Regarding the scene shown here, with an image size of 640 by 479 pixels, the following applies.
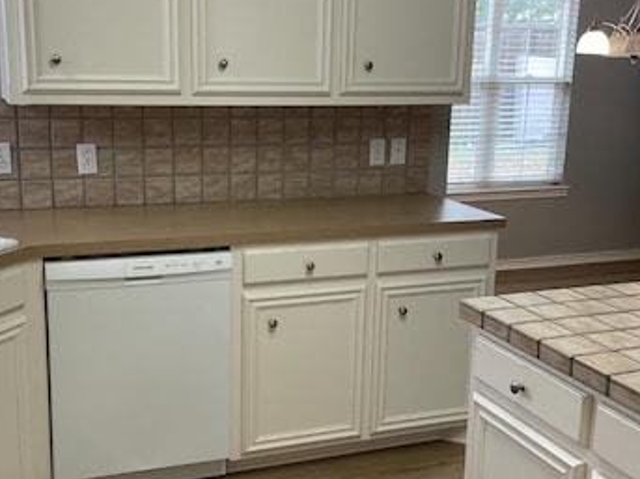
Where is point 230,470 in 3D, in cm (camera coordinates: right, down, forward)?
(-33, 84, 315)

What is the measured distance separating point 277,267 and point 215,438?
25.4 inches

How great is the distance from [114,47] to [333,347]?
129 cm

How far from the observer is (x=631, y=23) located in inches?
214

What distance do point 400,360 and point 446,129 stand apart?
1087 millimetres

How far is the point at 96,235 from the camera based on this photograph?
2.79 meters

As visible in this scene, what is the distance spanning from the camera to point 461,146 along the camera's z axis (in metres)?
5.94

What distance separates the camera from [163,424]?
9.66ft

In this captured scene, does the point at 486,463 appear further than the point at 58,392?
No

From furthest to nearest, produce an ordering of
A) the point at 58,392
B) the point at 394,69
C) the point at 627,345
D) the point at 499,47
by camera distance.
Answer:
the point at 499,47
the point at 394,69
the point at 58,392
the point at 627,345

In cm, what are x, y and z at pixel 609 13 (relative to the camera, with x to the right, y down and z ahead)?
(197, -154, 602)

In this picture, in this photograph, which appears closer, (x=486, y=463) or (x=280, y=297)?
(x=486, y=463)

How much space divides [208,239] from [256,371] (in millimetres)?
519

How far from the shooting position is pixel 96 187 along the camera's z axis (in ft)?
10.7

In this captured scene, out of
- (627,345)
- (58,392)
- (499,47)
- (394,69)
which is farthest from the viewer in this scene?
(499,47)

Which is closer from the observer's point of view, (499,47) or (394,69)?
(394,69)

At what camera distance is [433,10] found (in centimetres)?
334

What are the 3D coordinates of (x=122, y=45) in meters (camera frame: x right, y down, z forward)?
(-0.66, -0.65, 2.93)

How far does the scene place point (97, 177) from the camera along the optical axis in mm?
3264

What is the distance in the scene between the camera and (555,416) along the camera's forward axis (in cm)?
187

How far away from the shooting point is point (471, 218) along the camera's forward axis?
127 inches

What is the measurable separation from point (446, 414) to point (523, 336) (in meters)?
1.52

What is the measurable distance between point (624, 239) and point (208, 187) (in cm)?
412
